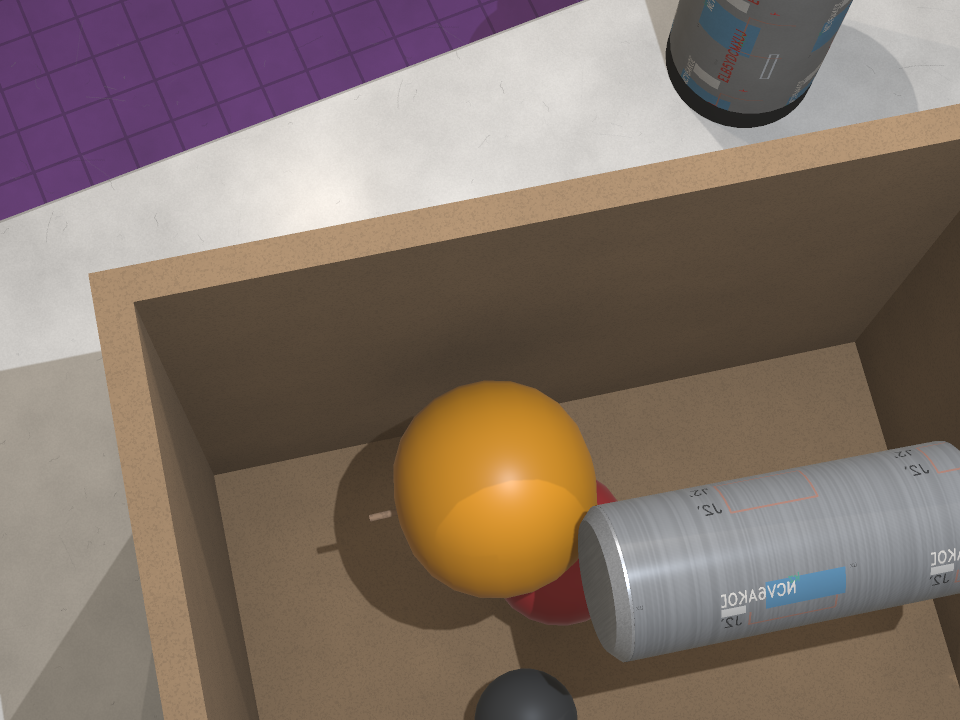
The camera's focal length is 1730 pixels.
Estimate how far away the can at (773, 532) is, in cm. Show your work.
Actual size ≈ 5.2 cm
Opposite edges: (762, 474), (792, 627)
Size in pixels = √((792 - 762)² + (627 - 474)²) = 156 px
Distance = focal length × actual size / size in pixels = 1730 × 5.2 / 156 = 57.7 cm
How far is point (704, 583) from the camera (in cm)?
55.9
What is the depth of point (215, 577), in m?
0.605
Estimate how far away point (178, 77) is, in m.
1.436
